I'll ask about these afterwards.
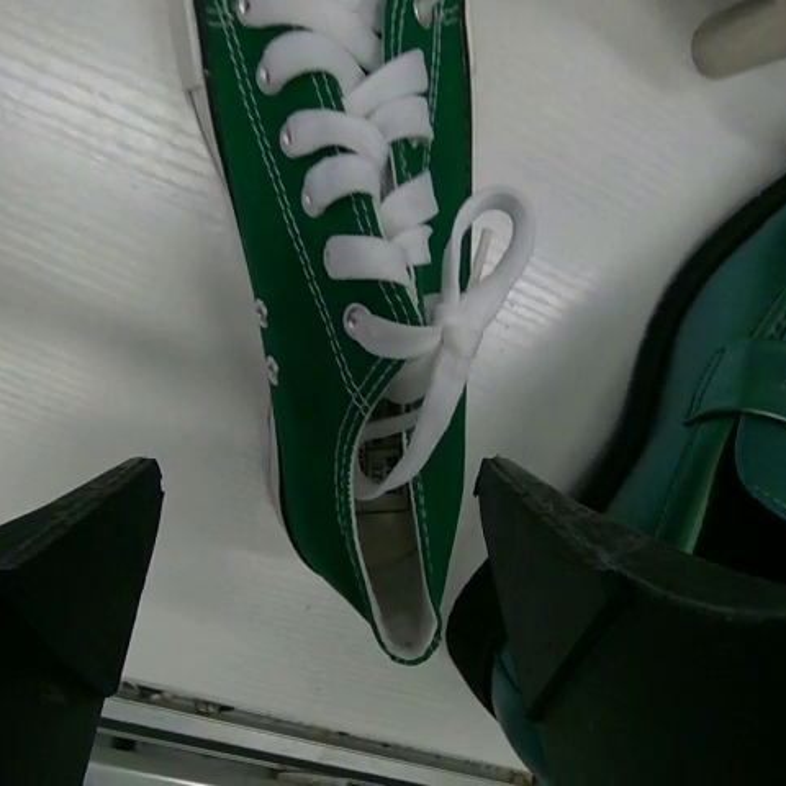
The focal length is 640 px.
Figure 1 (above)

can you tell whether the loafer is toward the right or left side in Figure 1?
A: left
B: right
B
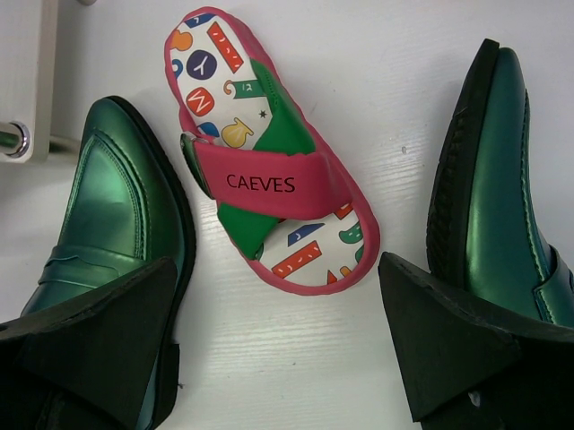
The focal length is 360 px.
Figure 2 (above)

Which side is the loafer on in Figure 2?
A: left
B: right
A
